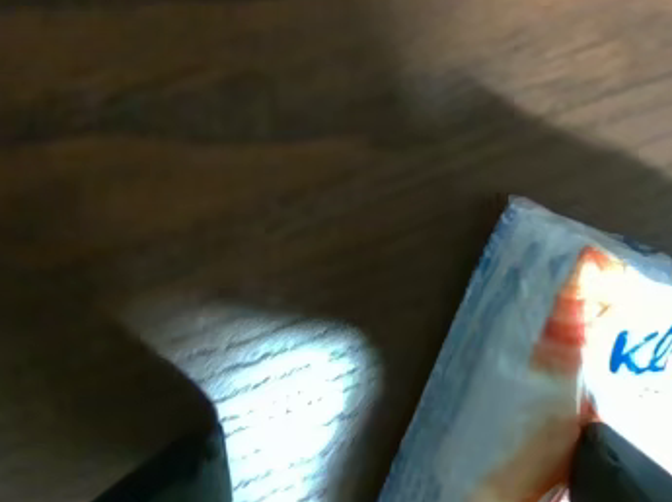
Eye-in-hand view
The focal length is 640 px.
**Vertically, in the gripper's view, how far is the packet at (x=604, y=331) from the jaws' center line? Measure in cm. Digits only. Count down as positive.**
-2.1

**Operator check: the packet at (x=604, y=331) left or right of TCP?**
right

